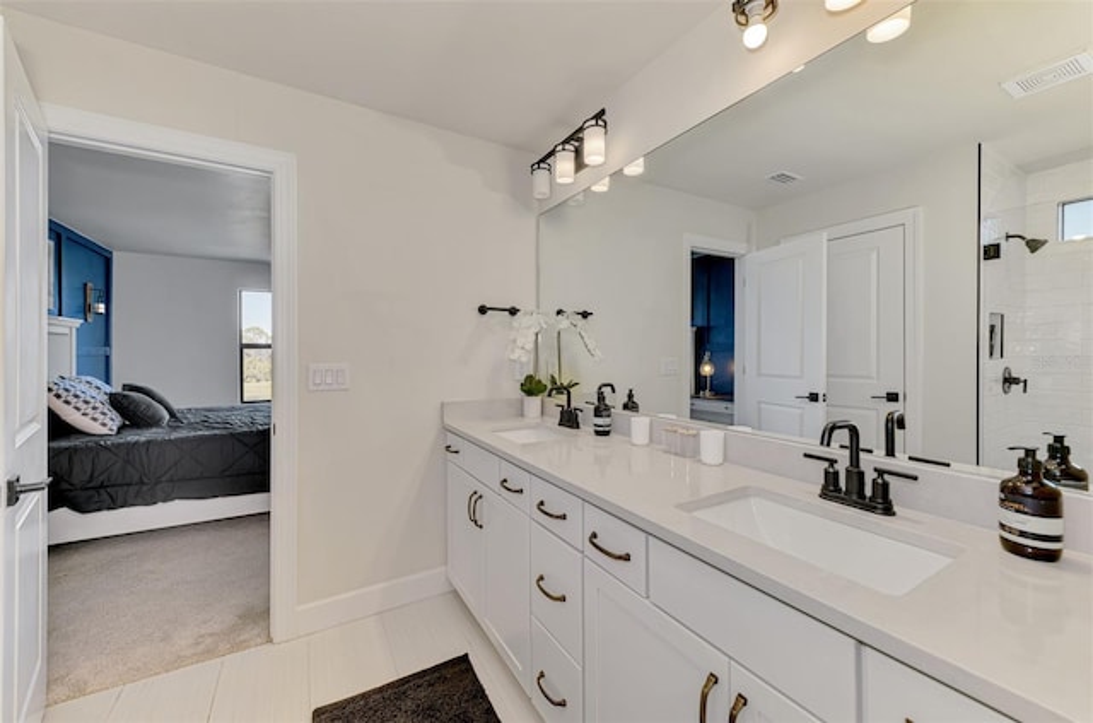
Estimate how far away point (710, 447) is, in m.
1.540
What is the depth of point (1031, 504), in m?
0.829
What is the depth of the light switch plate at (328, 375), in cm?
213.1
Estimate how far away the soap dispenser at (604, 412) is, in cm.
207.0
